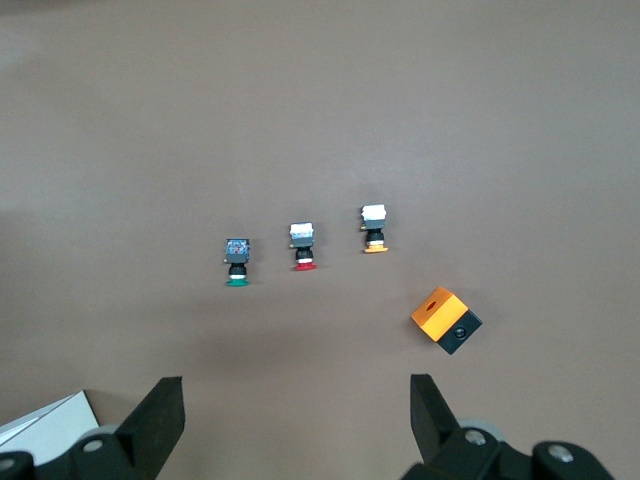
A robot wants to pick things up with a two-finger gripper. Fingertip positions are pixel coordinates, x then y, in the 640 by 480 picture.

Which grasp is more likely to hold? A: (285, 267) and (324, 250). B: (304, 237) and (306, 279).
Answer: A

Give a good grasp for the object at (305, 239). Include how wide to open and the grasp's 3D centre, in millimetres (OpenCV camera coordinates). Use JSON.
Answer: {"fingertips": [[288, 247], [319, 244]], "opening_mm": 51, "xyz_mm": [-31, 8, 654]}

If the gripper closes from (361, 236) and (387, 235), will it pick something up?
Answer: Yes

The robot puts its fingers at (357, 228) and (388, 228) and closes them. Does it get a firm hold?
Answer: Yes

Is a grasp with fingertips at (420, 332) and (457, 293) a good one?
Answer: Yes

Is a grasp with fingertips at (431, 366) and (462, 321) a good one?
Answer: No

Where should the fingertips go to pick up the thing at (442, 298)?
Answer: [[428, 341], [463, 299]]

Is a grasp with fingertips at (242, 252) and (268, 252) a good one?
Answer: No

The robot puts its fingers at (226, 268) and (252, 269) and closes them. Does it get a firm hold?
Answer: Yes

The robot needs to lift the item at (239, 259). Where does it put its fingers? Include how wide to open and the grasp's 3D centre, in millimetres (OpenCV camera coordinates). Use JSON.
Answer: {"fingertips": [[221, 251], [256, 269]], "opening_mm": 67, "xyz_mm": [-141, 32, 656]}

